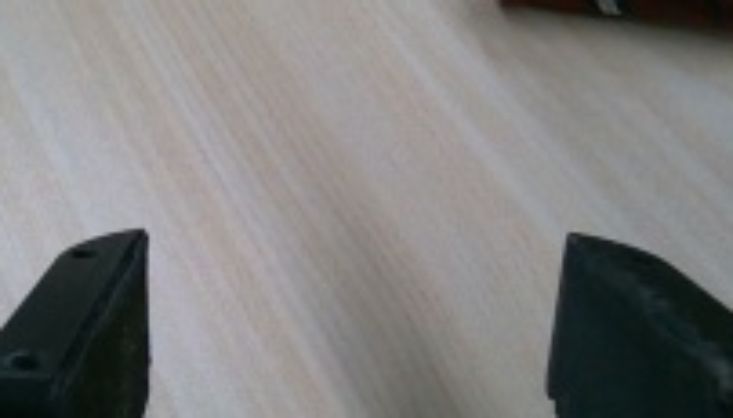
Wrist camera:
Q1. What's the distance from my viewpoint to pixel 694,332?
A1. Approximately 8 centimetres

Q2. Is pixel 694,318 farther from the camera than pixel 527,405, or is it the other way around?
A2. Pixel 527,405

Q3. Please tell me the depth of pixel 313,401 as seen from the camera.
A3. Approximately 16 centimetres

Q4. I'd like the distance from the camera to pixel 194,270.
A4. Approximately 17 centimetres

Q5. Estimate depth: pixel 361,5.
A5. Approximately 18 centimetres

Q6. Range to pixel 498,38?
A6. Approximately 17 centimetres

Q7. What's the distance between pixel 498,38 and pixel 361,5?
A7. Approximately 3 centimetres

